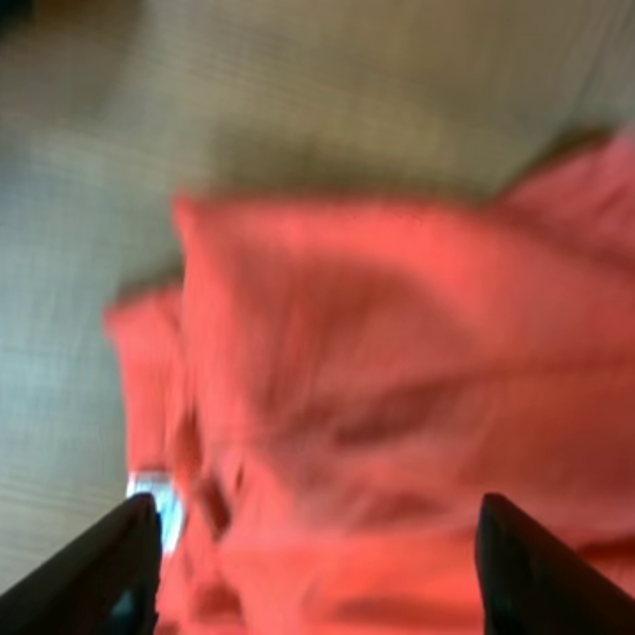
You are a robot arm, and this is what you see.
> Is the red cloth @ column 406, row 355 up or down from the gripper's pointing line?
Down
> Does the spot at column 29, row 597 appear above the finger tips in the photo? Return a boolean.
False
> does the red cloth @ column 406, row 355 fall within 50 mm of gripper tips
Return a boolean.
False
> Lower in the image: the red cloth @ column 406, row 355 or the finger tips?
The finger tips
